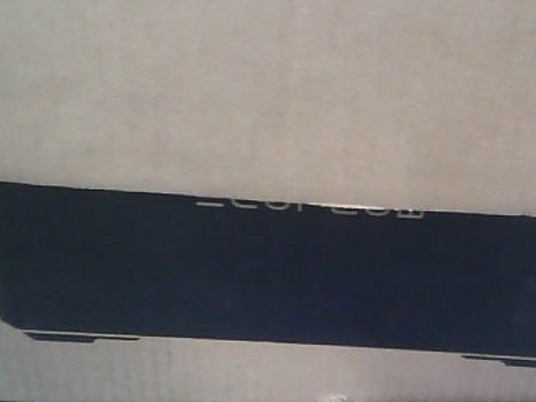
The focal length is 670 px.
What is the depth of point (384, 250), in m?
0.256
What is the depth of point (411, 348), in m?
0.280
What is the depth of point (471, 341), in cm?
27.8
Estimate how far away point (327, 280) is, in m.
0.262
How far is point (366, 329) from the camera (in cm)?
27.6
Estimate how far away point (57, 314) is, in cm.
27.1
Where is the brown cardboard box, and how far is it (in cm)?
(128, 195), 24.2 cm
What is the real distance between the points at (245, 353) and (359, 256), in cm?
6.8
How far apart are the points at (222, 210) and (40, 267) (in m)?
0.077
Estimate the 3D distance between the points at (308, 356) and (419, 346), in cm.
4.7
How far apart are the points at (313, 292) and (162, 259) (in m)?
0.060
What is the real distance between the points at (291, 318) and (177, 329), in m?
0.047
